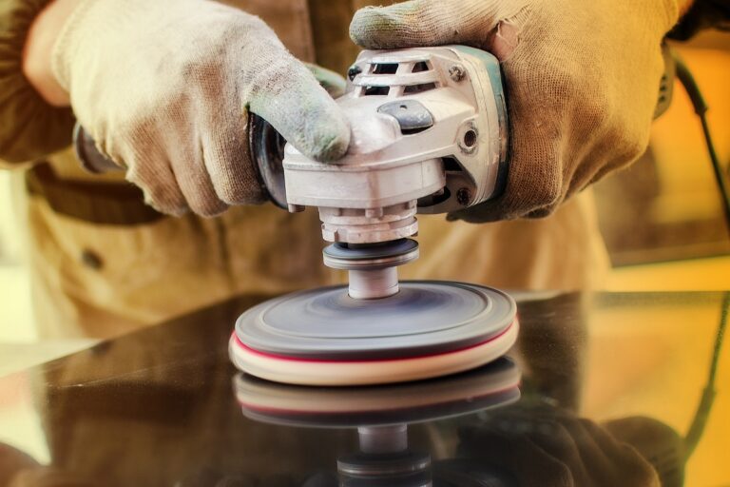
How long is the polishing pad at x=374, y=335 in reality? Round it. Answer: 13 centimeters, roughly.
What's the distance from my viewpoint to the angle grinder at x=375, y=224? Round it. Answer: 54 centimeters or so.
